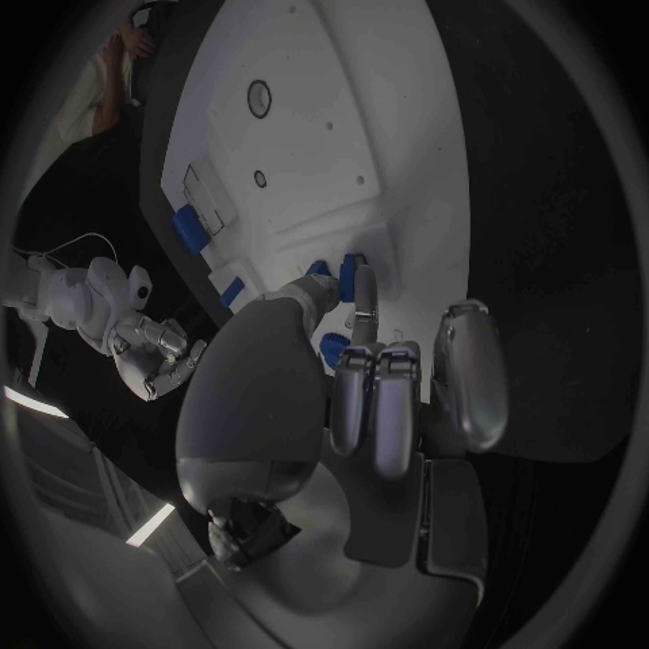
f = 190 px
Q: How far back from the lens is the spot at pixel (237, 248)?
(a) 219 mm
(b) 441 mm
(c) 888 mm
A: a
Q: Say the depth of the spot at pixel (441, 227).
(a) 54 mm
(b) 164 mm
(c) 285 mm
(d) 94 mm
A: d
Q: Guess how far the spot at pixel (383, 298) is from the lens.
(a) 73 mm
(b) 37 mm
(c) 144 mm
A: c
